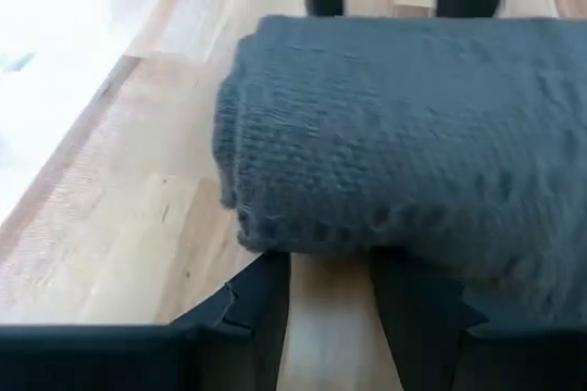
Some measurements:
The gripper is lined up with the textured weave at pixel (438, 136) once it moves 2.1 centimeters to the right and 4.1 centimeters up.
